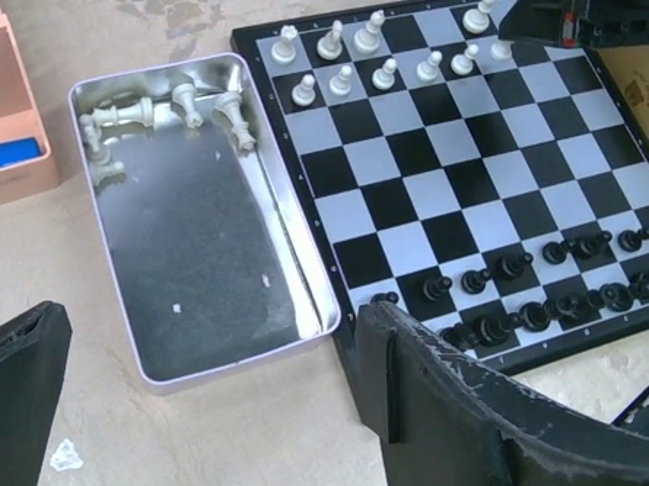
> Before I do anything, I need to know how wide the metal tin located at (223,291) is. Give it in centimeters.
12.5 cm
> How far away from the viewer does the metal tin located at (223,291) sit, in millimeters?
393 mm
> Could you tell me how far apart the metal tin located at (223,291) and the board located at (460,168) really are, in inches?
7.3 in
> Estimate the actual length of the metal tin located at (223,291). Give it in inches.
7.7 in
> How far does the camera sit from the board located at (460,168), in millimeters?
433 mm
